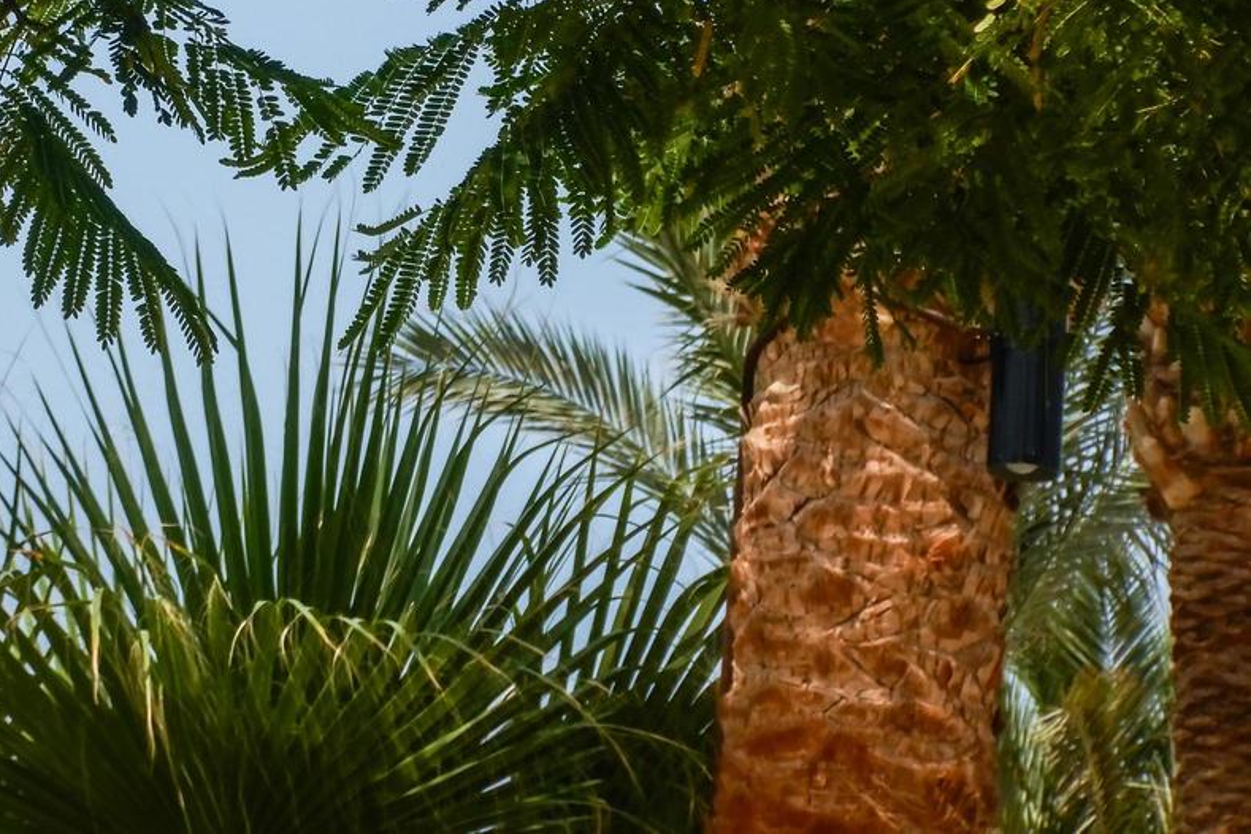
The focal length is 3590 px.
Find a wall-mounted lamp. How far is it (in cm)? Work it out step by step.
Pixel: (1028, 401)
Edges: (1023, 482), (1034, 308)
Span in pixels = √((1034 − 1023)² + (482 − 308)²) = 174 px
Real span ≈ 23.0 cm
Distance = focal length × real span / span in pixels = 3590 × 23.0 / 174 = 474.5 cm
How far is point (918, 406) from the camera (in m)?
4.784
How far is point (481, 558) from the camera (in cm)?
548.5
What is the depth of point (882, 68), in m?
3.092
